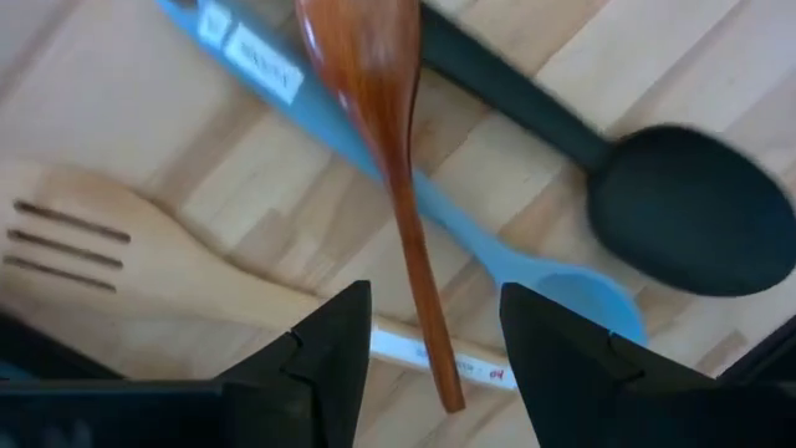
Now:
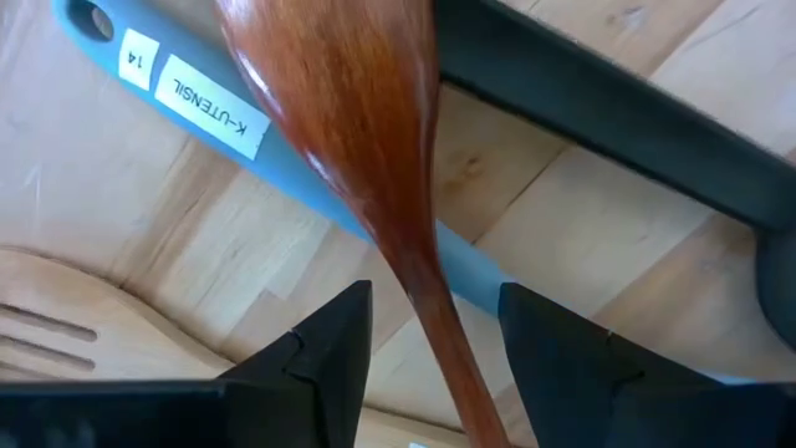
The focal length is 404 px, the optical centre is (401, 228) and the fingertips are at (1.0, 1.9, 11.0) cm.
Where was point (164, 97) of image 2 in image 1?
[231, 54]
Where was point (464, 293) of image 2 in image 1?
[425, 211]
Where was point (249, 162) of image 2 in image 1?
[285, 106]
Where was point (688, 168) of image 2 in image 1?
[551, 127]
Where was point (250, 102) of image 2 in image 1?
[294, 64]
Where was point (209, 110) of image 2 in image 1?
[263, 65]
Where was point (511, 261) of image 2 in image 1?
[452, 189]
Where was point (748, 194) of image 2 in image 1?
[582, 150]
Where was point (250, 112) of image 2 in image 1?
[291, 71]
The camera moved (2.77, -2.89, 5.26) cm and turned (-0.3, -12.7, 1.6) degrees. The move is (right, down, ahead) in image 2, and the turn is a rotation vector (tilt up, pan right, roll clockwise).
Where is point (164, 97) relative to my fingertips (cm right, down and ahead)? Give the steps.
Same point in image 1: (231, 54)
Lens distortion: small
With the camera's turn undone = (231, 54) rotated by (0.3, 12.7, -1.6) degrees = (324, 66)
Disparity in x = 324 − 164 = 160 px
Pixels from centre = 324 − 401 = -77 px
Depth = (focal length × move right − pixels from centre × move ahead) ÷ disparity = (404 × 2.77 − (-77) × 5.26) ÷ 160 = (1119.08 − (-405.02)) ÷ 160 = 1524.1 ÷ 160 = 9.5 cm
Right of the camera = (x − centre x) × depth ÷ focal length = (164 − 401) × 9.5 ÷ 404 = -5.6 cm
Down from the camera = (y − centre y) × depth ÷ focal length = (97 − 228) × 9.5 ÷ 404 = -3.1 cm
Offset = (right, down, depth) − fingertips = (-5.6, -3.1, 9.5) − (1.0, 1.9, 11.0) = (-6.6, -5.0, -1.5) cm
Between the fingers? no
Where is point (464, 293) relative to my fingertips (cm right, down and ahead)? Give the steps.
Same point in image 1: (425, 211)
Lens distortion: small
With the camera's turn undone = (425, 211) rotated by (0.3, 12.7, -1.6) degrees = (517, 206)
Disparity in y = 206 − 293 = -87 px
Pixels from centre = 206 − 228 = -22 px
Depth = (focal length × move down − pixels from centre × move ahead) ÷ disparity = (404 × (-2.89) − (-22) × 5.26) ÷ (-87) = (-1167.56 − (-115.72)) ÷ (-87) = -1051.84 ÷ (-87) = 12.1 cm
Right of the camera = (x − centre x) × depth ÷ focal length = (464 − 401) × 12.1 ÷ 404 = 1.9 cm
Down from the camera = (y − centre y) × depth ÷ focal length = (293 − 228) × 12.1 ÷ 404 = 1.9 cm
Offset = (right, down, depth) − fingertips = (1.9, 1.9, 12.1) − (1.0, 1.9, 11.0) = (0.9, 0.0, 1.1) cm
Between the fingers? maybe
